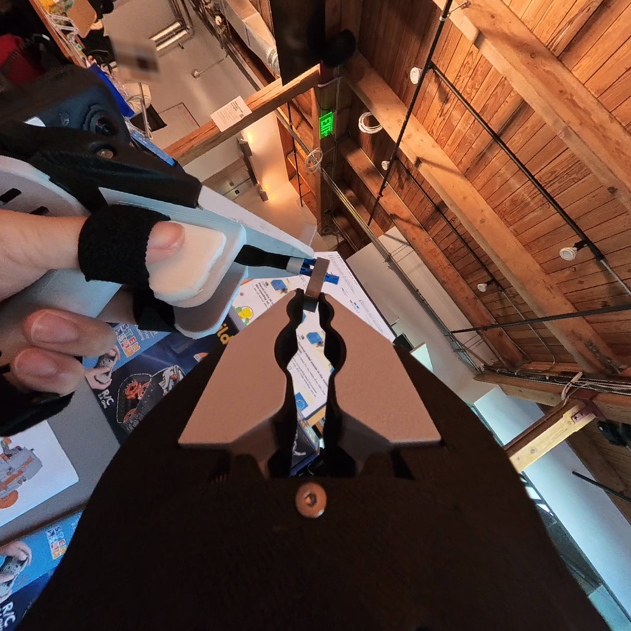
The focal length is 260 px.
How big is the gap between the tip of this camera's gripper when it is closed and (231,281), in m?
0.048

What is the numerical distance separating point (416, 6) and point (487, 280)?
3.044 m

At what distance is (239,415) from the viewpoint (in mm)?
70

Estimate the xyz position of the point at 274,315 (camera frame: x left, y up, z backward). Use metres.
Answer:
(0.017, 0.000, -0.110)

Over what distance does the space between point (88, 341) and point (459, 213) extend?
3561mm

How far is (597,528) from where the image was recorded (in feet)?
12.026

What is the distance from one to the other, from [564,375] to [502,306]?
108.5 centimetres

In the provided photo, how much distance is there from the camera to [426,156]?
3050 millimetres

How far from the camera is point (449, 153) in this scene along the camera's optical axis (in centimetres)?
301.2

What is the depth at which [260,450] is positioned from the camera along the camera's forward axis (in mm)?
69

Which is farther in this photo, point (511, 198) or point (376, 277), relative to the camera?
point (376, 277)

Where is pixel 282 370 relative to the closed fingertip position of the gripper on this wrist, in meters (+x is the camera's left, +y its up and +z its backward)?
(0.009, -0.031, 0.069)

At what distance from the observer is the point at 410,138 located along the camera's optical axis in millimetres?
3086

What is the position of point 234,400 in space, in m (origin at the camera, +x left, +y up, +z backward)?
(0.023, -0.024, -0.074)

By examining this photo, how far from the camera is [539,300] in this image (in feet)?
9.197

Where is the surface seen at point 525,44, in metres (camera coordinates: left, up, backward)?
(-1.453, 1.882, -1.836)

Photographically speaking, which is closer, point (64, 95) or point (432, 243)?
point (64, 95)

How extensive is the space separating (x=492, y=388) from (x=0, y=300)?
16.063ft

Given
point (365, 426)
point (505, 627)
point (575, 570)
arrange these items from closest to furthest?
point (505, 627)
point (365, 426)
point (575, 570)

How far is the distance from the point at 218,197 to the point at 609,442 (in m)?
5.433

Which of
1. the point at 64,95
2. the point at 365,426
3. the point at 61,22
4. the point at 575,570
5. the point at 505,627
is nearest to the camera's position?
the point at 505,627

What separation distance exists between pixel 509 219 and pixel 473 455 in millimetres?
3625

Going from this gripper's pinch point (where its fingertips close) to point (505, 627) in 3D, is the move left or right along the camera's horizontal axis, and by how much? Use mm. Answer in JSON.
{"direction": "right", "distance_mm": 28}

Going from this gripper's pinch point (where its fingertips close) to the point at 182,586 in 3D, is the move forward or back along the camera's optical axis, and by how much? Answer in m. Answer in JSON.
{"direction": "back", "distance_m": 0.113}

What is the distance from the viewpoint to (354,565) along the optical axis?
42 mm

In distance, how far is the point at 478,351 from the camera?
4574 millimetres

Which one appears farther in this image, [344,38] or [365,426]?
[344,38]
